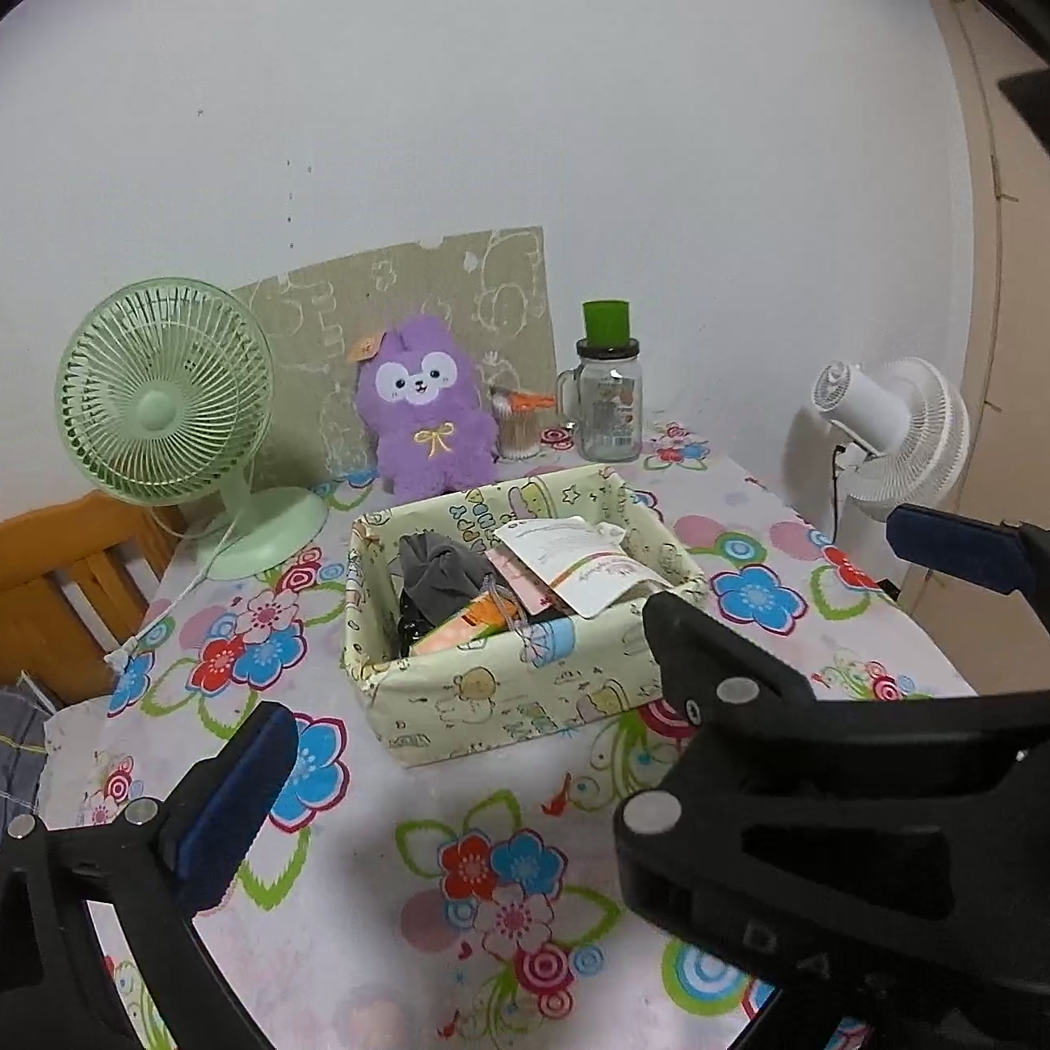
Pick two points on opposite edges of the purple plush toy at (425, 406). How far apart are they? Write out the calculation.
Physical size ≈ 13.7 cm
Opposite edges: (365, 426), (480, 389)
Apparent size = √((480 − 365)² + (426 − 389)²) = 121 px
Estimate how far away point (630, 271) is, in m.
0.57
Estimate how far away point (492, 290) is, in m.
0.55
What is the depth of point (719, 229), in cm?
54.6
